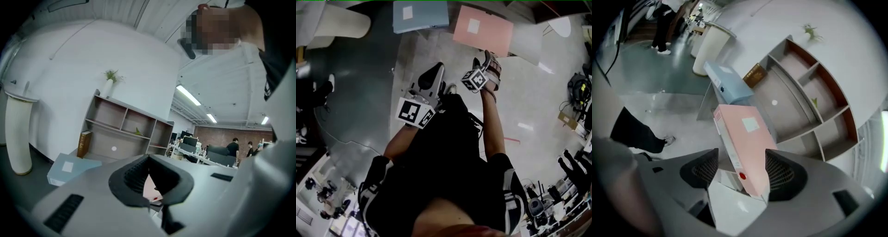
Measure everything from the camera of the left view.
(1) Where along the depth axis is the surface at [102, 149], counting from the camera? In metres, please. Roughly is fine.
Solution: 0.61 m
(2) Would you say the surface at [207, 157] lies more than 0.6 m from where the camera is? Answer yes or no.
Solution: Yes
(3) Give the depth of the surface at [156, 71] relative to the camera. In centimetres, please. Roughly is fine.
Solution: 86 cm
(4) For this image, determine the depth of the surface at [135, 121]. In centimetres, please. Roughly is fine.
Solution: 76 cm
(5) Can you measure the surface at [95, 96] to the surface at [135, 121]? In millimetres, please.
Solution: 460 mm
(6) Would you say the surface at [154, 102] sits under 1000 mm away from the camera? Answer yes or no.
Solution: Yes
